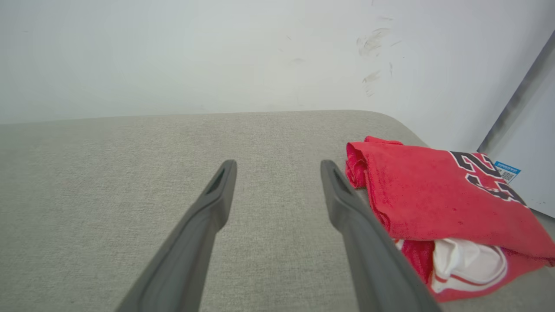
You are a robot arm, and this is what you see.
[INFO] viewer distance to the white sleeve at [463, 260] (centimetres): 17.4
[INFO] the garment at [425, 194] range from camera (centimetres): 22.2
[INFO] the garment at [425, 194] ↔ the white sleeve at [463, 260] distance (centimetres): 6.7
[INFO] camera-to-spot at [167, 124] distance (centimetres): 39.7
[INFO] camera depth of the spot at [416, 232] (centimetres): 18.6
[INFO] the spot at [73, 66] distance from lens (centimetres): 51.3
